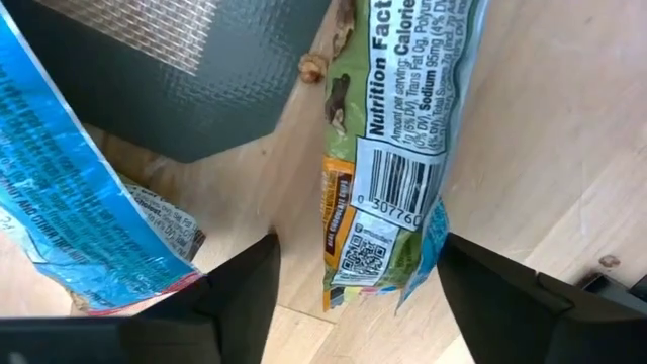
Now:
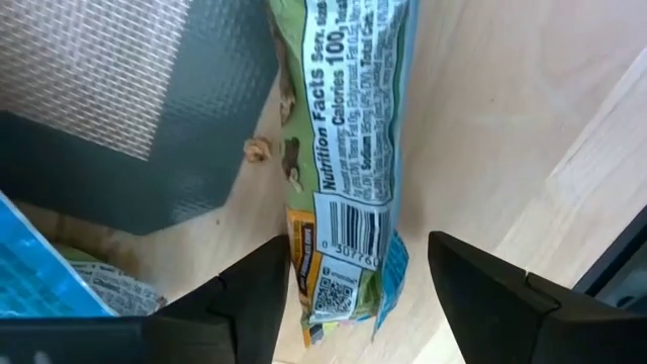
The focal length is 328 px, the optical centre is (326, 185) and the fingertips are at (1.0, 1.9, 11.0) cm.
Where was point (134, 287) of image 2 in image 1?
[175, 215]
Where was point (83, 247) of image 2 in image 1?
[125, 171]
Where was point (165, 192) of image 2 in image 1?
[211, 115]
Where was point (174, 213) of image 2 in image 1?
[220, 140]
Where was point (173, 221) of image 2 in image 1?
[218, 149]
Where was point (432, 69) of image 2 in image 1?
out of view
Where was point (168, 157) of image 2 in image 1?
[217, 73]
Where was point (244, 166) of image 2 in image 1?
[297, 85]
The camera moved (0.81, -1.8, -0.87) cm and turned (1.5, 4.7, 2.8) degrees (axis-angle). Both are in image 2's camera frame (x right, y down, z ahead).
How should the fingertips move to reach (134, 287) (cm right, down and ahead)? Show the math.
Match in image 1: (175, 215)
Lens distortion: small
With the camera's turn undone = (175, 215) rotated by (-1.5, -4.7, -2.8) degrees = (142, 234)
Shift in y = 234 - 287 = -53 px
Pixels from centre = 234 - 185 = 49 px
Depth = (focal length * move down - pixels from centre * move ahead) / shift = (328 * (-1.8) - 49 * (-0.87)) / (-53) = (-590.4 - (-42.63)) / (-53) = -547.77 / (-53) = 10.3 cm
Right of the camera = (x - centre x) * depth / focal length = (134 - 326) * 10.3 / 328 = -6.0 cm
Down from the camera = (y - centre y) * depth / focal length = (287 - 185) * 10.3 / 328 = 3.2 cm
From the fingertips = (right, down, depth) - fingertips = (-6.0, 3.2, 10.3) - (1.0, 1.9, 11.0) = (-7.0, 1.3, -0.7) cm
Would the fingertips close on that exact spot? no
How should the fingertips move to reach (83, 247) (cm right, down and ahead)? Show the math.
Match in image 1: (125, 171)
Lens distortion: small
With the camera's turn undone = (125, 171) rotated by (-1.5, -4.7, -2.8) degrees = (86, 190)
Shift in y = 190 - 247 = -57 px
Pixels from centre = 190 - 185 = 5 px
Depth = (focal length * move down - pixels from centre * move ahead) / shift = (328 * (-1.8) - 5 * (-0.87)) / (-57) = (-590.4 - (-4.35)) / (-57) = -586.05 / (-57) = 10.3 cm
Right of the camera = (x - centre x) * depth / focal length = (83 - 326) * 10.3 / 328 = -7.6 cm
Down from the camera = (y - centre y) * depth / focal length = (247 - 185) * 10.3 / 328 = 1.9 cm
From the fingertips = (right, down, depth) - fingertips = (-7.6, 1.9, 10.3) - (1.0, 1.9, 11.0) = (-8.6, 0.0, -0.7) cm
Would the fingertips close on that exact spot? no
